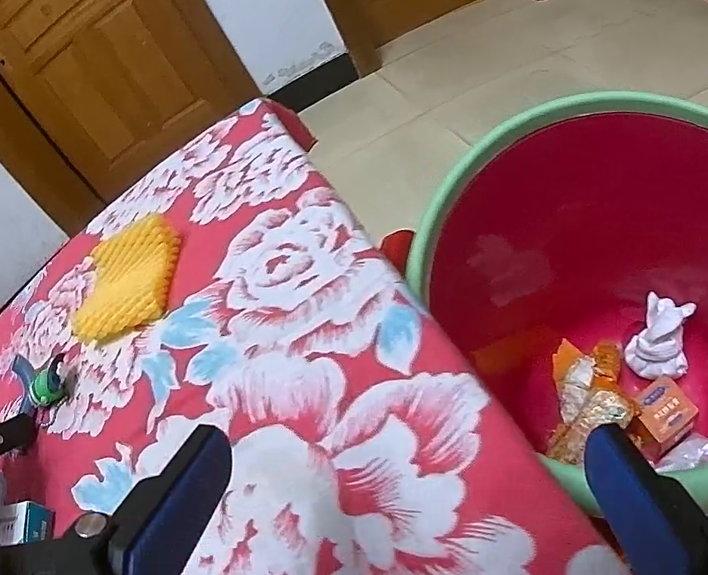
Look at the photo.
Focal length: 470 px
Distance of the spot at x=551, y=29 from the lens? 141.2 cm
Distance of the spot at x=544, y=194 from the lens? 29.2 cm
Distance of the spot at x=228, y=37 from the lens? 143.6 cm
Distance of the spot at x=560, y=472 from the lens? 14.2 cm
